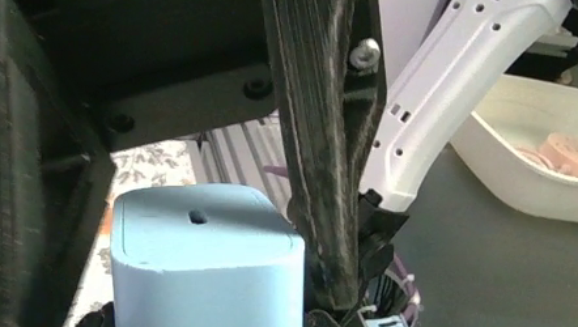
Pixel [222, 263] is at a depth of 7 cm.
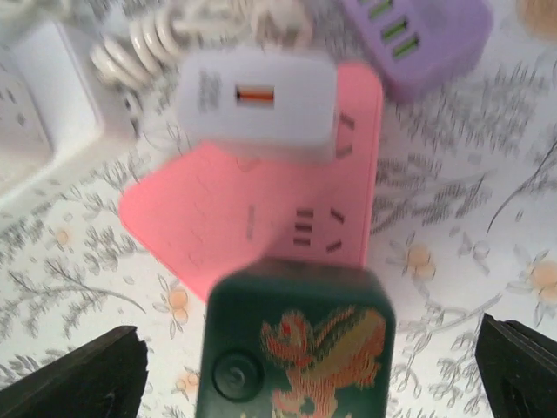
Pixel [245, 156] is at a depth of 16 cm.
